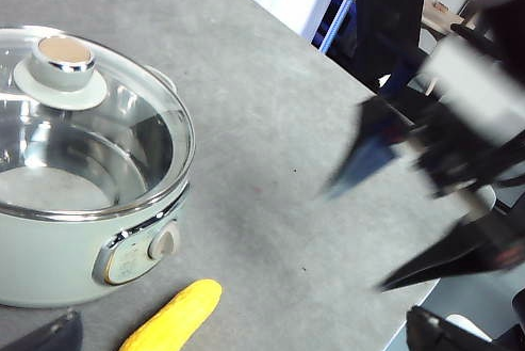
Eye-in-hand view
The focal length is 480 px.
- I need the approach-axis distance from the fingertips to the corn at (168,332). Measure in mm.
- 255 mm
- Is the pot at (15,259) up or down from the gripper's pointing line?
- Down
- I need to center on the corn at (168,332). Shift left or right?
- Left
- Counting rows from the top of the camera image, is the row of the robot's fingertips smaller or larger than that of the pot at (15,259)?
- Larger
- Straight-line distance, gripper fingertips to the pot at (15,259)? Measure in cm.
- 28.3 cm
